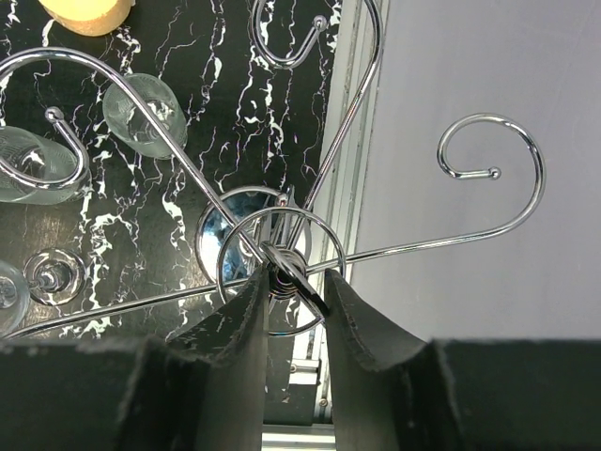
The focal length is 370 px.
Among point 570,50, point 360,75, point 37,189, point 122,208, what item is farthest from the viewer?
point 360,75

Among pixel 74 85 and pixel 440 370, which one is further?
pixel 74 85

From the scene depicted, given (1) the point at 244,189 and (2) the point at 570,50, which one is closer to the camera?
(2) the point at 570,50

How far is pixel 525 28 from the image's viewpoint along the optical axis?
0.26 m

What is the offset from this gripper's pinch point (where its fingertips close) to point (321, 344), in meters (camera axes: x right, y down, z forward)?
(0.026, 0.142, 0.366)

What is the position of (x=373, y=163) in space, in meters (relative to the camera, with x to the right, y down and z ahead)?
(0.098, -0.093, 0.522)

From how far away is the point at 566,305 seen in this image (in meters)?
0.20

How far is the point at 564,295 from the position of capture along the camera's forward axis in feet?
0.68

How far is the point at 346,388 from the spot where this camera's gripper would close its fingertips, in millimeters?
74

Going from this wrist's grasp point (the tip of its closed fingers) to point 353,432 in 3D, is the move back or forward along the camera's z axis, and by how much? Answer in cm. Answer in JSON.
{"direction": "back", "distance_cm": 7.4}

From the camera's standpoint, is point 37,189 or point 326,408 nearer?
point 37,189

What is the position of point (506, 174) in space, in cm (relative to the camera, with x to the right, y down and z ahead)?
(14.5, -4.0, 26.2)

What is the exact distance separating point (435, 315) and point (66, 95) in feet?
1.57

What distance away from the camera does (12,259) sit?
0.43 metres

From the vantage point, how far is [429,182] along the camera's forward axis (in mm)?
362

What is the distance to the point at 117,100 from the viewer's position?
0.35 metres

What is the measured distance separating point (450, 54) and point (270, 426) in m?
0.50

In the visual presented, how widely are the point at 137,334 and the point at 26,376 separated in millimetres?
476

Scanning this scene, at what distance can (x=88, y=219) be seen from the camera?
443 mm

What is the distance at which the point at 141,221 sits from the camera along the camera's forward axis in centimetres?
45.4

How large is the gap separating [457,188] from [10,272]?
392 mm

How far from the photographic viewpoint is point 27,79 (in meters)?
0.43

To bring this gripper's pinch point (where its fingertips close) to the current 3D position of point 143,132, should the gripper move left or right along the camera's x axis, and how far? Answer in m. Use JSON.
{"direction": "left", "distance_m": 0.154}

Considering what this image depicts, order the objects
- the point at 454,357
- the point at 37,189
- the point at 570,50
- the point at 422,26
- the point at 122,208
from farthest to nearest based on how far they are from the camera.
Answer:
the point at 122,208 > the point at 422,26 > the point at 37,189 > the point at 570,50 > the point at 454,357

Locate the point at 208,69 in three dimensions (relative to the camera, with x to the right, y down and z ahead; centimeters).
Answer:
(-12.1, -20.4, 46.6)

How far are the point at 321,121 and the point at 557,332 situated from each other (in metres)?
0.37

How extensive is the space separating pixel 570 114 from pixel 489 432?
9.85 inches
